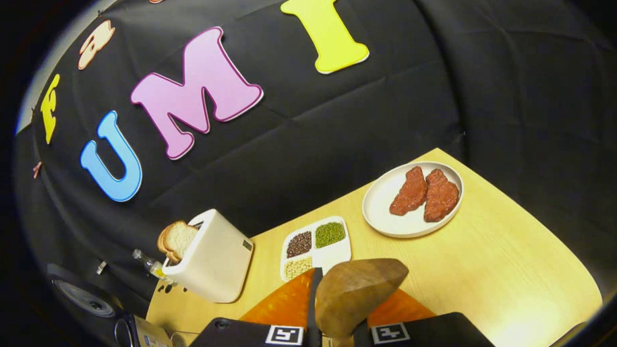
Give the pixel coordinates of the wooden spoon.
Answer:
[354, 294]

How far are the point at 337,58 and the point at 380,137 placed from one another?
0.306 meters

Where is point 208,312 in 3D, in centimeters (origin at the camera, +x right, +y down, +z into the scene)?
(-26.9, 39.6, 39.3)

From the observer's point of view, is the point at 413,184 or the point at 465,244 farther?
the point at 413,184

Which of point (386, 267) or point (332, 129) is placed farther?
point (332, 129)

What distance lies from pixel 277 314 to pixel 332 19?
706mm

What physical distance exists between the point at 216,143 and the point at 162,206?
13.33 inches

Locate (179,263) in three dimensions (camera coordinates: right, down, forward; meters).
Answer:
(-0.282, 0.214, 0.361)

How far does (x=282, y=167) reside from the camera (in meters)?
0.636

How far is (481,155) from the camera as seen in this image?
2.131 ft

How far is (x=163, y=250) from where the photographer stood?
0.363 meters

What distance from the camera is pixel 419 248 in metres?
0.304

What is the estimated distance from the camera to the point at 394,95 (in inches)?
23.27

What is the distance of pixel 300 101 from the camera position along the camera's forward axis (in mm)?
569

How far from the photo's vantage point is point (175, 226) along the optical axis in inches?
15.92

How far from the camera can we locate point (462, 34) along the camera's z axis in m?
0.415

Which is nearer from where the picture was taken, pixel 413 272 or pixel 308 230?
pixel 413 272

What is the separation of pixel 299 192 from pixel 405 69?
0.562m
